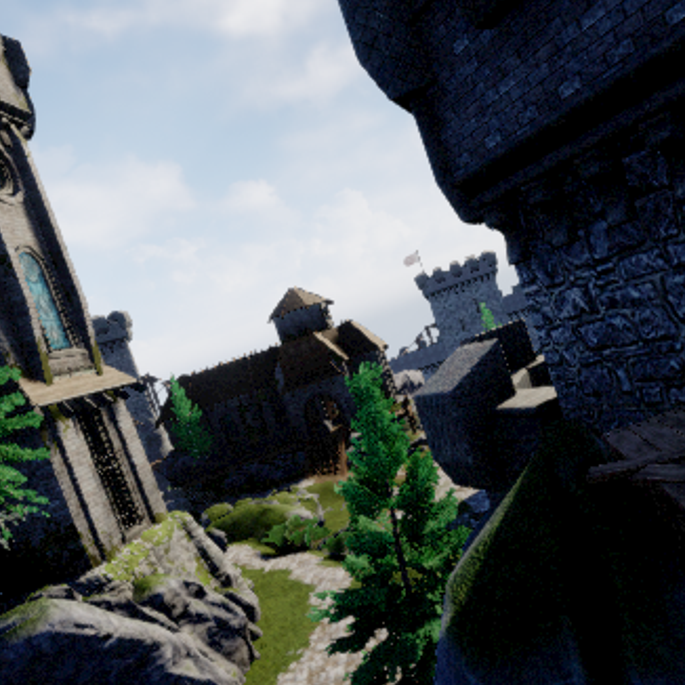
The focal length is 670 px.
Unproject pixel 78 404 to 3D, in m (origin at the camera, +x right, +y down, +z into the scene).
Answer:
(-9.06, 2.23, 26.52)

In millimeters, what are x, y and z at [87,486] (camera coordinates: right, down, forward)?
(-8312, 4901, 25095)

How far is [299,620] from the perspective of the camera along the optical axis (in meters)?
26.9

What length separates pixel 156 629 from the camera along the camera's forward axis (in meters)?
20.4

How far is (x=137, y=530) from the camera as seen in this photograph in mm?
27187

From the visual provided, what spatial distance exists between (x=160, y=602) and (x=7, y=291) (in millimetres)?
11550

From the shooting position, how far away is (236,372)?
67533 millimetres

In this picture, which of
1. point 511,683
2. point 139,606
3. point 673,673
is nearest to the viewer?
point 673,673

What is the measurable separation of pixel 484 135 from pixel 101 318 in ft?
256

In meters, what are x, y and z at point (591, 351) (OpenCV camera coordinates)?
(3.23, 0.12, 8.21)

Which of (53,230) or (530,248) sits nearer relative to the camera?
(530,248)

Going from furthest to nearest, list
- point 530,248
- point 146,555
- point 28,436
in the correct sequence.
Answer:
1. point 146,555
2. point 28,436
3. point 530,248

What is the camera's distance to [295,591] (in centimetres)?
3032

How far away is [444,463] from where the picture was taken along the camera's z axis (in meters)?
11.4

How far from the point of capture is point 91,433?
27764mm

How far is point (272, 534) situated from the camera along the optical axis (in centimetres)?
3875

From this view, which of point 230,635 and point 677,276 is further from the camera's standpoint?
point 230,635

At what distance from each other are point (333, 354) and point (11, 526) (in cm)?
3922

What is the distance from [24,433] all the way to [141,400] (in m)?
59.7

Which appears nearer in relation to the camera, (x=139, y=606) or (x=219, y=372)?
(x=139, y=606)

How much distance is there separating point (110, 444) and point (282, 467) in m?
31.7

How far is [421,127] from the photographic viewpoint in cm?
905

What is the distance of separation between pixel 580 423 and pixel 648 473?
4.22m
